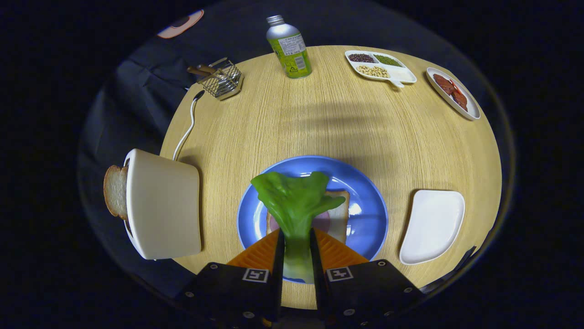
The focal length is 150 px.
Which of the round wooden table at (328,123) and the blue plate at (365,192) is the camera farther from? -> the round wooden table
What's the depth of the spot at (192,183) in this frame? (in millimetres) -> 250 mm
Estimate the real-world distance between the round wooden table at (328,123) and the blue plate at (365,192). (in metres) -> 0.142 m
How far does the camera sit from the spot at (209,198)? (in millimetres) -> 266 mm
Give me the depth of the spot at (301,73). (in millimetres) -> 263 mm
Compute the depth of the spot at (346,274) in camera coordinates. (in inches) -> 2.4 in
